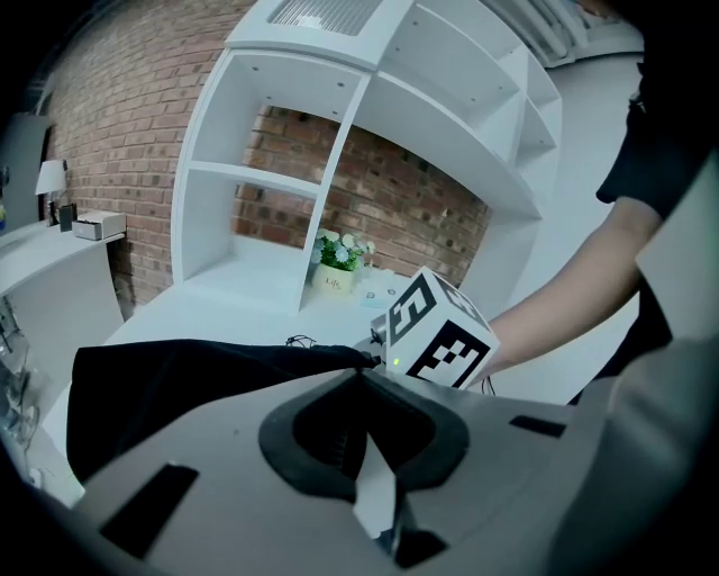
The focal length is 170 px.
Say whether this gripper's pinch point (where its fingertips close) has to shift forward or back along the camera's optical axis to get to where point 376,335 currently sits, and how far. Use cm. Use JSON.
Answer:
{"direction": "forward", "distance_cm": 5.3}

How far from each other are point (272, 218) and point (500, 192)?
80.2 centimetres

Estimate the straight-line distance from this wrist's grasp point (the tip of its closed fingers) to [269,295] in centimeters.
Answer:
34.1

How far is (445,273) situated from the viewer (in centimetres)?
78.9

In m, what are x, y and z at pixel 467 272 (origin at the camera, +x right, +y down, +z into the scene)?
(0.521, -0.065, 0.725)

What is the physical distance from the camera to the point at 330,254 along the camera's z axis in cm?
45.7

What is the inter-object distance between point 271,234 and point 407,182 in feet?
1.759

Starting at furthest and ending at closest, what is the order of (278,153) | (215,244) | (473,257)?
(473,257) > (278,153) > (215,244)

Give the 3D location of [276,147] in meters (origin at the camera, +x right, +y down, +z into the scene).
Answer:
(-0.267, -0.453, 0.430)

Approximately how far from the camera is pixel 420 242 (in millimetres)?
687

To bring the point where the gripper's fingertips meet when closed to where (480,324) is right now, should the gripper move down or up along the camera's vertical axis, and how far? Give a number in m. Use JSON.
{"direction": "up", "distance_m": 0.028}

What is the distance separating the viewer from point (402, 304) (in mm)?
145

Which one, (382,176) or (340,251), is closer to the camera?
(340,251)

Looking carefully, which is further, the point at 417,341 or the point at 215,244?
the point at 215,244

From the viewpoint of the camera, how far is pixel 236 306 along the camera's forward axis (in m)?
0.297

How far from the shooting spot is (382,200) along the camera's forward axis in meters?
0.582

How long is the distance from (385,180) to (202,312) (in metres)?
0.654

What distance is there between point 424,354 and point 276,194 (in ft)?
2.052

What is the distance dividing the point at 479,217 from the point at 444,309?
875 mm

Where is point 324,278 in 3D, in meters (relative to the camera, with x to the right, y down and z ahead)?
(-0.098, -0.023, 0.473)

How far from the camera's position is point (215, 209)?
32.7 cm

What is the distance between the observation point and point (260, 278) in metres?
0.418

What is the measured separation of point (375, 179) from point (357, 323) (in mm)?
495

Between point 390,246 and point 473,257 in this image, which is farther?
point 473,257

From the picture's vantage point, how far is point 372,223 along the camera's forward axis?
61.2 centimetres

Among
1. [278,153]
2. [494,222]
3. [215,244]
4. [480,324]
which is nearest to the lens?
[480,324]

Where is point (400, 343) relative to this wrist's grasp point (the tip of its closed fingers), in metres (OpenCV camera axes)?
(0.021, -0.013, 0.004)
